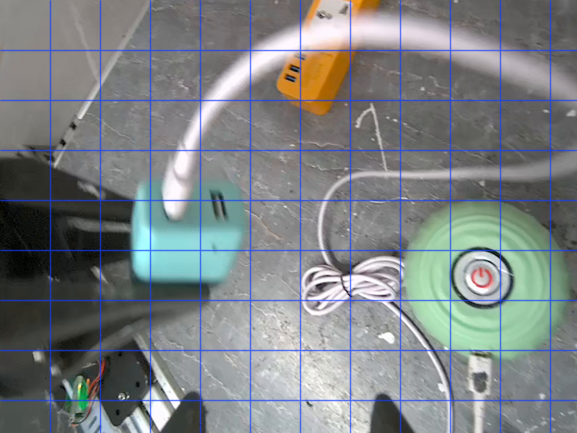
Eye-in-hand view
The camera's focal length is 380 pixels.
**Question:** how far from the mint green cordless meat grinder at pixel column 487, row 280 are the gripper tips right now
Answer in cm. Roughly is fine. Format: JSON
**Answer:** {"answer_cm": 14}

